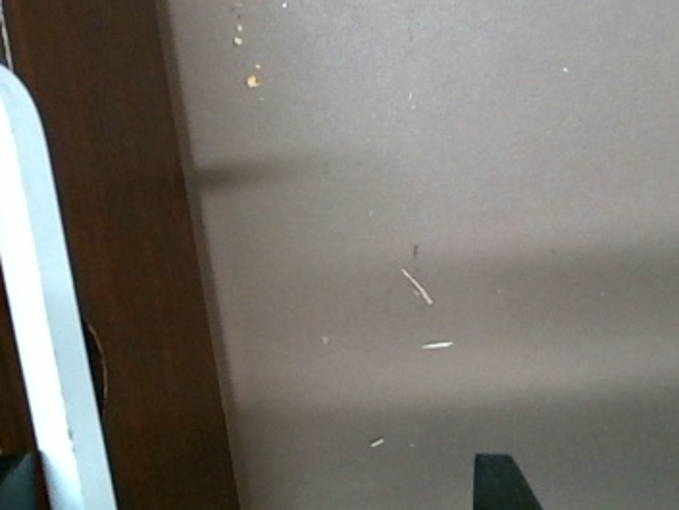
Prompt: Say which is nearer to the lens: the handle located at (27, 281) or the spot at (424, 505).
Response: handle located at (27, 281)

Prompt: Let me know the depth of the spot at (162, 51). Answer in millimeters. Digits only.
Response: 281

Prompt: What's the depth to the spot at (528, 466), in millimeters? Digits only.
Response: 293

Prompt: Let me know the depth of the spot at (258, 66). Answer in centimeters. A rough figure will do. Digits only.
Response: 28

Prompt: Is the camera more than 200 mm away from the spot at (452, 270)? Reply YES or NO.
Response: YES.

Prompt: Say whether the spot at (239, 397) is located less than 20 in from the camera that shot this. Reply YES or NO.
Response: YES.

